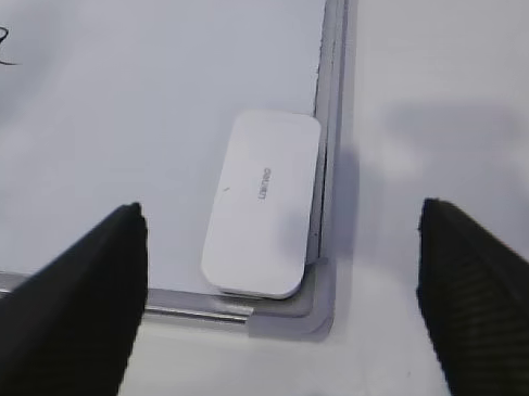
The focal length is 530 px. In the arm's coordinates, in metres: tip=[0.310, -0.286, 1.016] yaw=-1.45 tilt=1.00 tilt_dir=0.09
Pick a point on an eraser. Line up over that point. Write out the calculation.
Eraser: at (263, 202)
Spot straight below the gripper: (258, 378)
Offset right in the image ≈ 0.001 m
Offset up in the image ≈ 0.094 m
Image right, in the arm's axes = (cos(yaw), sin(yaw)) = (cos(-1.45), sin(-1.45)) = (0.121, -0.993)
Image up, in the arm's axes = (-sin(yaw), cos(yaw)) = (0.993, 0.121)
Move = offset right × image right + offset up × image up = 0.001 × (0.121, -0.993) + 0.094 × (0.993, 0.121) = (0.093, 0.010) m
New position = tip + move = (0.310, -0.286) + (0.093, 0.010) = (0.403, -0.276) m
Distance to move = √(0.093² + 0.010²) = 0.094 m
Already lined up (within 0.02 m)? 0.094 ≥ 0.02, so no
